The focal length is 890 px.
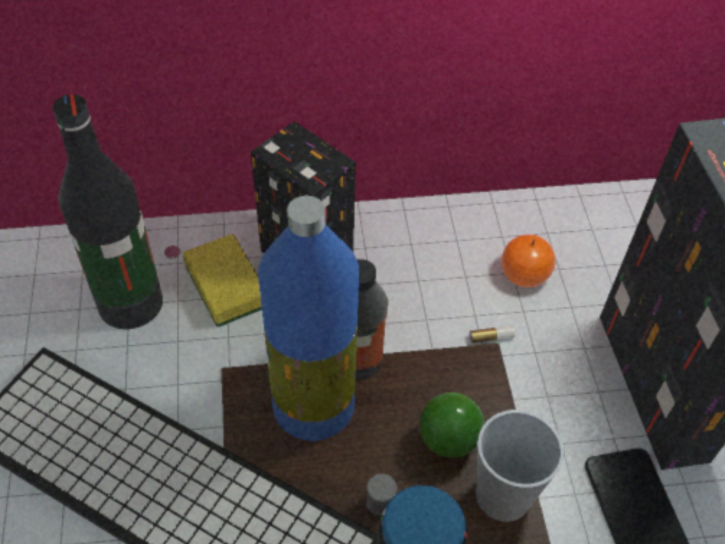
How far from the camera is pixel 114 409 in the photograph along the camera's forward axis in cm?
93.1

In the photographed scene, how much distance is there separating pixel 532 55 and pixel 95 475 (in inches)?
29.73

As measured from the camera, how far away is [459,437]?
34.60 inches

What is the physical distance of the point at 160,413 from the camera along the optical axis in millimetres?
931

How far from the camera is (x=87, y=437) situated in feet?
2.988

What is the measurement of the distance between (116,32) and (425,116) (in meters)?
0.427

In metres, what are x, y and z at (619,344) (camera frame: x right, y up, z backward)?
(0.283, -0.080, -0.994)

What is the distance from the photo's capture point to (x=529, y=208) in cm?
114.4

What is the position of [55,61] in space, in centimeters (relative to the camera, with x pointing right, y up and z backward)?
(-37.9, 25.9, -109.7)

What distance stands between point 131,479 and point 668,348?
54.4 cm

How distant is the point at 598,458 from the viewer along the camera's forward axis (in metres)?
0.921

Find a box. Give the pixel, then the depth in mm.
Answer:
(705, 293), 794 mm

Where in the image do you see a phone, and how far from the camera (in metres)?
(642, 521), 0.880 metres

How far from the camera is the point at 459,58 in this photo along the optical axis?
3.856 feet

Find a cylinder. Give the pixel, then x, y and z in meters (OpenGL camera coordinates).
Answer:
(379,492), at (0.017, -0.214, -0.860)

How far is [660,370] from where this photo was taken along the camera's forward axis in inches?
35.36

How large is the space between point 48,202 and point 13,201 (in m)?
0.048
